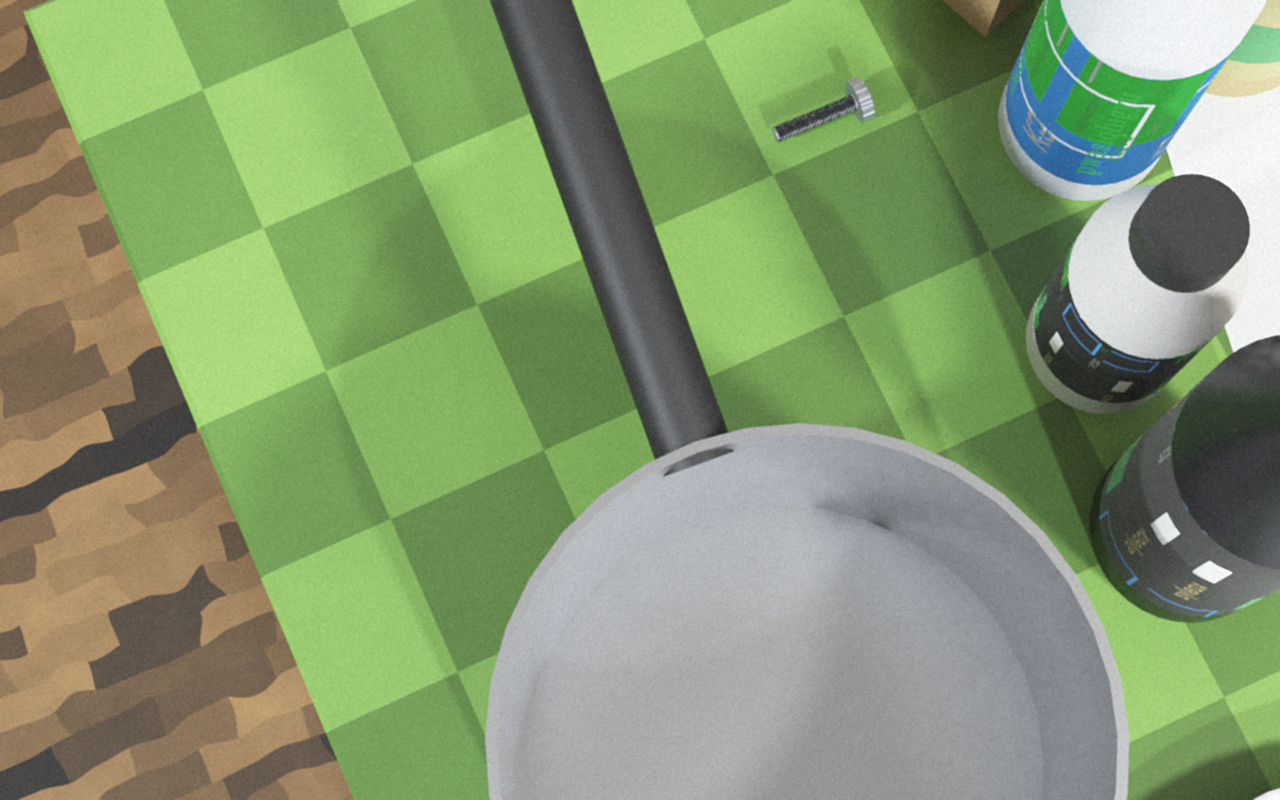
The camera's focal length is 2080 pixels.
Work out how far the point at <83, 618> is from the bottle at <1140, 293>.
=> ~42.5 in
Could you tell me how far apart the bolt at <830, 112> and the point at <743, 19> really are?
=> Looks like 1.9 in.
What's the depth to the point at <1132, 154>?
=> 25.3 in or so.
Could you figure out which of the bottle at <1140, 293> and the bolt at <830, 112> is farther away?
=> The bolt is farther.
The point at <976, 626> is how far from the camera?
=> About 25.5 in.
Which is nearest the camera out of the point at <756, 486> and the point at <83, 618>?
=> The point at <756, 486> is the nearer one.
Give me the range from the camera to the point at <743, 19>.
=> The point at <743, 19> sits about 27.5 in away.
